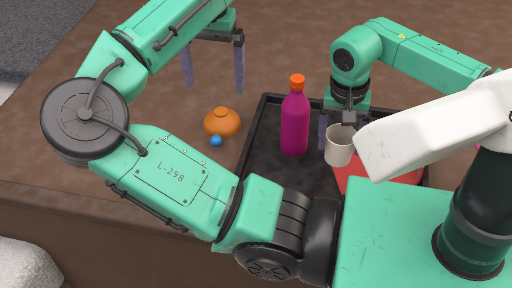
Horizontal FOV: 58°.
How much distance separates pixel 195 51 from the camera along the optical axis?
1451mm

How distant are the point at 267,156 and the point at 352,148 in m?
0.265

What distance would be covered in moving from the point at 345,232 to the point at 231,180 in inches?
5.41

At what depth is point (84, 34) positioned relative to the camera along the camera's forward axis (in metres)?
1.532

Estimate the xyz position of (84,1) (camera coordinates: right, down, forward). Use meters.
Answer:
(-0.745, -0.619, 2.000)

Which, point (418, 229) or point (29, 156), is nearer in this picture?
point (418, 229)

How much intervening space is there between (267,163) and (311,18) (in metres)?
0.680

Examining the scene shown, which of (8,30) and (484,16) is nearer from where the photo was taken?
(484,16)

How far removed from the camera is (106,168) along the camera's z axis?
1.582ft

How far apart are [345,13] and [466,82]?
3.156ft

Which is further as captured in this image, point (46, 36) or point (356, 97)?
point (46, 36)

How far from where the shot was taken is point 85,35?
152.7cm

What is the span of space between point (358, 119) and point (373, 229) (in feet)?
2.505

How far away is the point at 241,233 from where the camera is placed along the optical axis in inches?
19.39

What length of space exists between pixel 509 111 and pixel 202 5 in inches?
14.39

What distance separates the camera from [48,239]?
3.922 ft

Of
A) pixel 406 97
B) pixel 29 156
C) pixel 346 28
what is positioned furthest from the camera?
pixel 346 28

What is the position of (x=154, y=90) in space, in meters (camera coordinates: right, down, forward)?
(-0.292, -0.154, 1.323)

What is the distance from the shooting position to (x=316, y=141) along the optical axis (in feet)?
3.801

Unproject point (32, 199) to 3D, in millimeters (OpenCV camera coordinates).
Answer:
(-503, 125, 1036)

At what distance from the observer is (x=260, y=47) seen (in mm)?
1459

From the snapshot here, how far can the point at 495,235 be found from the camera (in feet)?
1.271

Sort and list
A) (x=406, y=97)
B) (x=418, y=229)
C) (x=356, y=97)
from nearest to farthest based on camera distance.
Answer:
1. (x=418, y=229)
2. (x=356, y=97)
3. (x=406, y=97)
